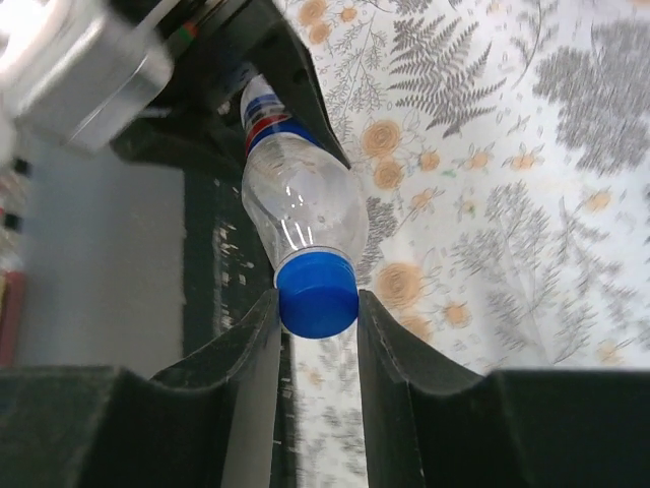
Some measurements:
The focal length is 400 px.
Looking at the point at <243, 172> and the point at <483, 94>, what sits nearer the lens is the point at <243, 172>.
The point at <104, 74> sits 10 cm from the camera.
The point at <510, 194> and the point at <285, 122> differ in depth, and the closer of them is the point at <285, 122>.
